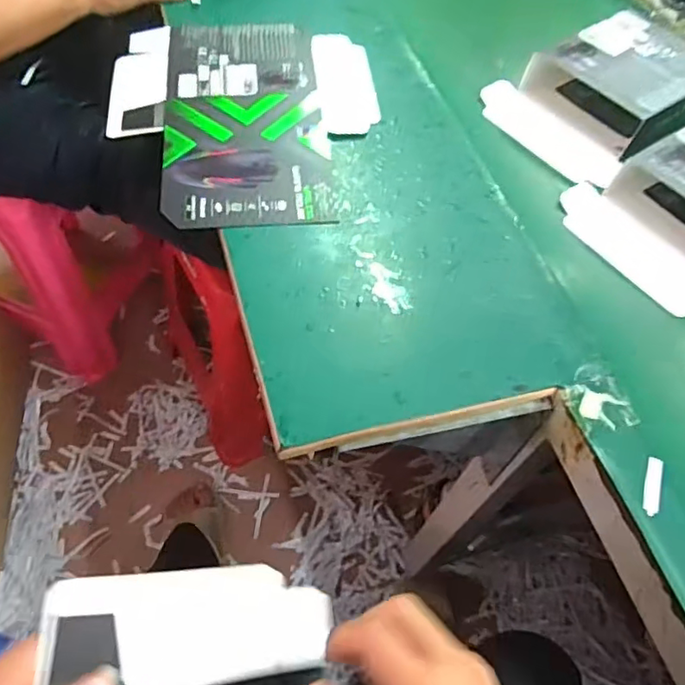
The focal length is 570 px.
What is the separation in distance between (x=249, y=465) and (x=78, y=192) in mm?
659

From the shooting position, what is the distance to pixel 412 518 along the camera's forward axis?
121.8 cm

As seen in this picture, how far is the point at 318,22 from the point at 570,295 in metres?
0.531

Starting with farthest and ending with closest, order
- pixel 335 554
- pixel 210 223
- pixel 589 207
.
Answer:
pixel 335 554 → pixel 589 207 → pixel 210 223

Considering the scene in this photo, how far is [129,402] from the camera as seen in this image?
4.257 ft

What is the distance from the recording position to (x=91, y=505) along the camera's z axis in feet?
3.774

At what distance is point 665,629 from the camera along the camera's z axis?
420 millimetres

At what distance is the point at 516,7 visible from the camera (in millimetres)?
904

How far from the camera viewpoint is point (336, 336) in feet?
1.696

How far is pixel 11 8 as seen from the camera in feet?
2.499

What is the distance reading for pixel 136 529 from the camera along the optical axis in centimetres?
113.0

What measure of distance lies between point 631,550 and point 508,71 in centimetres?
62.8

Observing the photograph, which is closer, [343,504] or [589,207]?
[589,207]

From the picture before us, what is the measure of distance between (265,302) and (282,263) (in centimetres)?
5.3

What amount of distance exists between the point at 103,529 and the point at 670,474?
3.448 ft

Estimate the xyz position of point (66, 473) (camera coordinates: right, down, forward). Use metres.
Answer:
(-0.601, 0.288, 1.176)

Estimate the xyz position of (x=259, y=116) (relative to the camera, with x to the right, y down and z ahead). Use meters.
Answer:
(-0.100, -0.261, 0.682)

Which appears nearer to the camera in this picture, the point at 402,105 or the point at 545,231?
the point at 545,231

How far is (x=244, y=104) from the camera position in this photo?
69.2cm

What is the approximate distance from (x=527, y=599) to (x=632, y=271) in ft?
2.642

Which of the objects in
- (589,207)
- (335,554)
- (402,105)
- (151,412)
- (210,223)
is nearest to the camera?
(210,223)

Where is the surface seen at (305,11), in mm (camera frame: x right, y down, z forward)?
(-56, -459, 830)

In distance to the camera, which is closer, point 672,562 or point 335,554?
point 672,562
